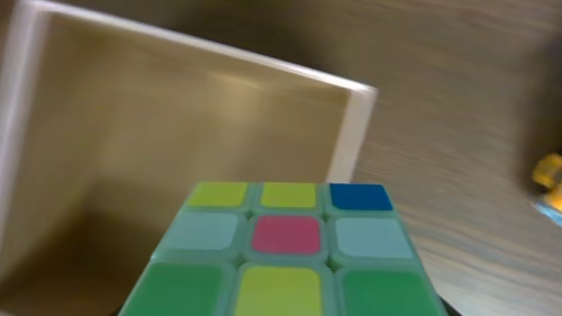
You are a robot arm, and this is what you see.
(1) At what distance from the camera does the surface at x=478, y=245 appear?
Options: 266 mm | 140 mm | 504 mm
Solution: 266 mm
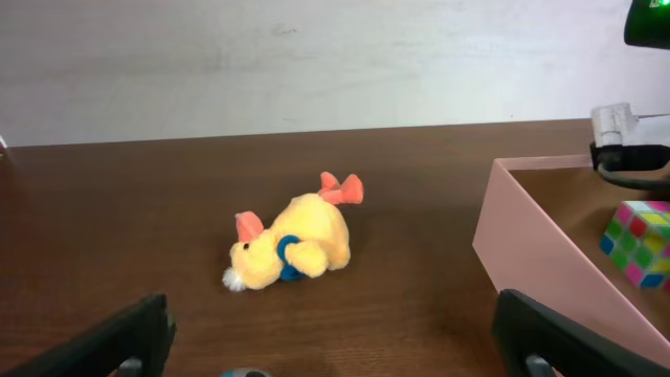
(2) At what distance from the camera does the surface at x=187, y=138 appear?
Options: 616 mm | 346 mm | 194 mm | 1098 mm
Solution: 616 mm
